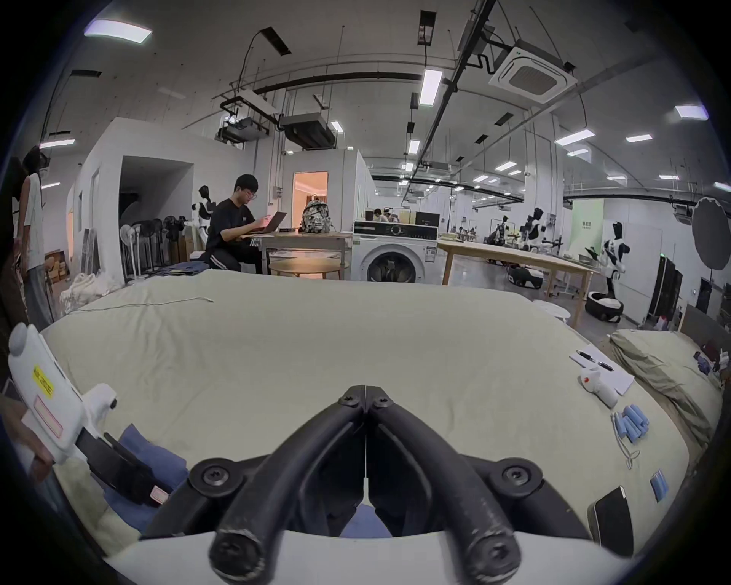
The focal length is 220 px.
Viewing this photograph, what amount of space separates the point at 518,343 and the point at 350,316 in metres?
0.50

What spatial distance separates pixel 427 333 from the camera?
553 mm

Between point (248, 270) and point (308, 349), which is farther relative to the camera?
point (248, 270)

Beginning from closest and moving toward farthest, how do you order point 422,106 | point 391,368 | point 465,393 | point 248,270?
1. point 465,393
2. point 391,368
3. point 248,270
4. point 422,106

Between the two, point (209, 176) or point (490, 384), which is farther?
point (209, 176)

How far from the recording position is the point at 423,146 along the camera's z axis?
635.8 centimetres

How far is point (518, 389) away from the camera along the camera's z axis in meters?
0.33

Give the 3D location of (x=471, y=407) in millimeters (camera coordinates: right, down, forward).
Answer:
(180, 195, 306)

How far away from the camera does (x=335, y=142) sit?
5655mm

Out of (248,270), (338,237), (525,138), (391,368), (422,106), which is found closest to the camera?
(391,368)

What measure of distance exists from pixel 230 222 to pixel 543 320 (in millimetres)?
2187

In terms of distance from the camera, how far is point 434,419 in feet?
0.95

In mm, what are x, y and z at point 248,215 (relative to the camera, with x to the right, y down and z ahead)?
(-1163, -769, 1873)

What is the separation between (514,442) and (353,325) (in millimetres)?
459

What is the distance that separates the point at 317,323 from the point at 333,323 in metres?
0.04

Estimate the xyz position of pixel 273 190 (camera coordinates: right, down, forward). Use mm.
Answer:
(-2751, -3050, 5630)

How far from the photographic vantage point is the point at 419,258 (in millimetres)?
1466

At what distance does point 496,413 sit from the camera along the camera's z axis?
11.24 inches

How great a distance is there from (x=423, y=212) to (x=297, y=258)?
6.72 metres

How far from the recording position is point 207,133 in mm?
3662

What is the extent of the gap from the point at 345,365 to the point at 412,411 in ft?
0.54

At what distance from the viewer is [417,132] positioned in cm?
721.4

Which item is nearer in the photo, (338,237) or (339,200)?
(338,237)
